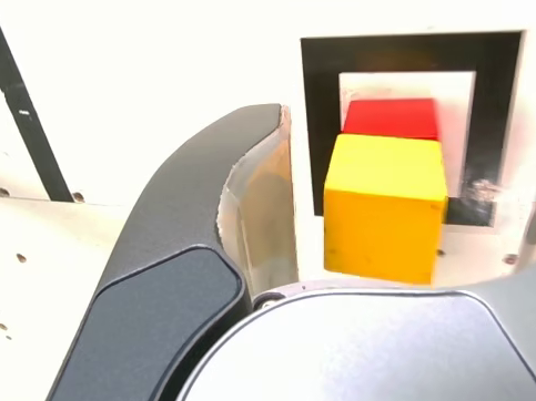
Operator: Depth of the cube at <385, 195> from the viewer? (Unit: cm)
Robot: approx. 14.5 centimeters
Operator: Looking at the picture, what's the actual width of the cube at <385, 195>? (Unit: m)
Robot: approx. 0.040 meters
